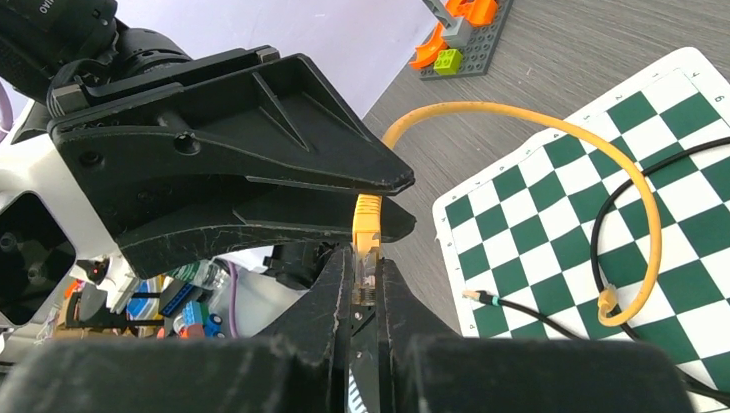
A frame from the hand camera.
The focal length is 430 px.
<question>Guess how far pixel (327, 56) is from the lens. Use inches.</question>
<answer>30.6</answer>
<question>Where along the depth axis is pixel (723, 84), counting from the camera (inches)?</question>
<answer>15.4</answer>
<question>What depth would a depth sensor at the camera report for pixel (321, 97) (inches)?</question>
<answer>7.3</answer>
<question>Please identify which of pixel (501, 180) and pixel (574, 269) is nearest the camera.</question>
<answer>pixel (574, 269)</answer>
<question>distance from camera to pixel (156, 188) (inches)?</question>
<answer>7.0</answer>
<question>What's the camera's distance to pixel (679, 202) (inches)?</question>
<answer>15.1</answer>
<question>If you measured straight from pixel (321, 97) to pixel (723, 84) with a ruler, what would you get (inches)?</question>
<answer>16.2</answer>
